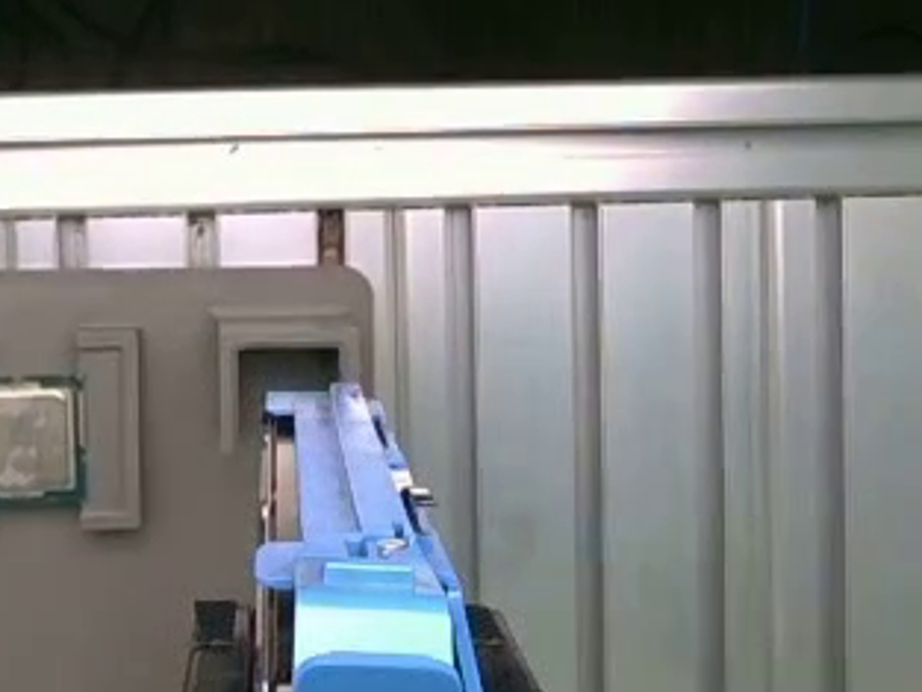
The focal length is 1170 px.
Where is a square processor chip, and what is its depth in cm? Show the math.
Position in the image: (22, 440)
Opposite edges: (19, 378), (19, 505)
Size in the image = 505 − 378 = 127 px
Real size ≈ 3.7 cm
Depth = focal length × real size / size in the image = 1170 × 3.7 / 127 = 34.1 cm
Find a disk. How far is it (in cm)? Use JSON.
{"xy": [337, 481], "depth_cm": 18.2}
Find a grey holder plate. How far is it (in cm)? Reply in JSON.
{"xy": [181, 578], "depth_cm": 35.1}
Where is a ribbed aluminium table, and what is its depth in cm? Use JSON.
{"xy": [879, 452], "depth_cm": 37.1}
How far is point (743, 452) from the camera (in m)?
0.369
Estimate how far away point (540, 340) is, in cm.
36.5
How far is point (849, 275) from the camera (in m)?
0.370
